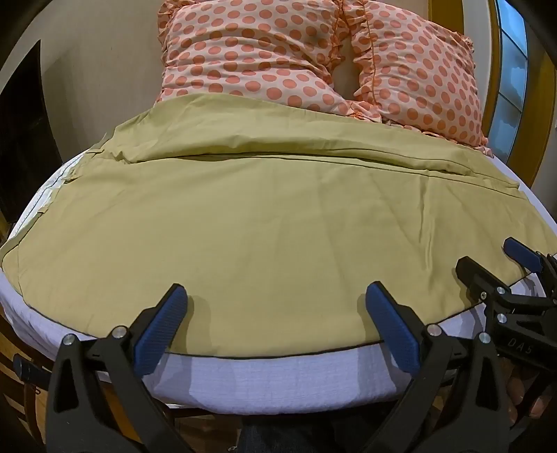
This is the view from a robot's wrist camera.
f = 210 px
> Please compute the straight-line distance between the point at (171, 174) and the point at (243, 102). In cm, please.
Approx. 23 cm
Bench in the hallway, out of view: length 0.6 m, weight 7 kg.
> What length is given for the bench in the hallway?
0.6 m
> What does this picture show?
It shows a made bed with a plain blanket and spotted pillows, seen past the black and blue fingers of a gripper.
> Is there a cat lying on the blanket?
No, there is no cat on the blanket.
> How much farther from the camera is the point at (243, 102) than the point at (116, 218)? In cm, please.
Approx. 18 cm
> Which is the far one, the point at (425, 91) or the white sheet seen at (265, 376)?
The point at (425, 91)
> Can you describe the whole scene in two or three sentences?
A bed is covered with a smooth olive-tan blanket over a pale sheet, with spotted pillows at the far end. Black gripper parts with dark blue pads reach in from the bottom and right edges. Part of a hand shows at the lower right.
